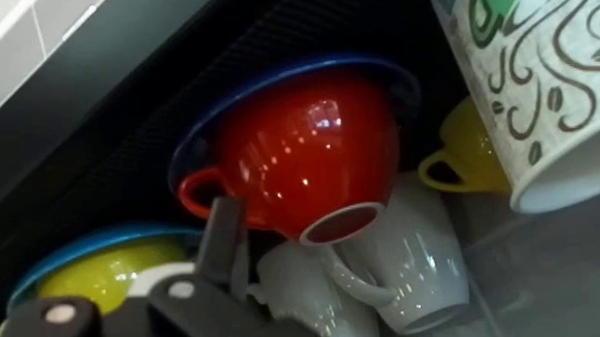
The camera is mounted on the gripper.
Query: How far is the yellow cup at x=473, y=150 from me, looking through this camera?
A: 212.6 cm
B: 97.2 cm
C: 464.8 cm
D: 44.5 cm
Result: D
Query: How far from the camera would you say the pale paper cup at x=569, y=40 is?
A: 11.7 cm
B: 6.3 cm
C: 21.5 cm
Result: C
Query: What's the as-the-crow-flies distance from the spot at pixel x=67, y=324 to the red cup at x=308, y=150?
A: 21.1 cm
B: 12.6 cm
C: 7.5 cm
Result: A
Query: Which is closer to where the photo was taken from, the spot at pixel x=533, y=233 or the spot at pixel x=241, y=116?
A: the spot at pixel x=533, y=233
B: the spot at pixel x=241, y=116
Result: B
Query: Give the depth of the blue saucer at x=201, y=131 relative to the camera.
A: 19.0 cm
B: 11.7 cm
C: 30.8 cm
Result: C
Query: Please identify which of the spot at pixel x=363, y=137 and the spot at pixel x=67, y=324 is nearest the camera.
A: the spot at pixel x=67, y=324
B: the spot at pixel x=363, y=137
Result: A
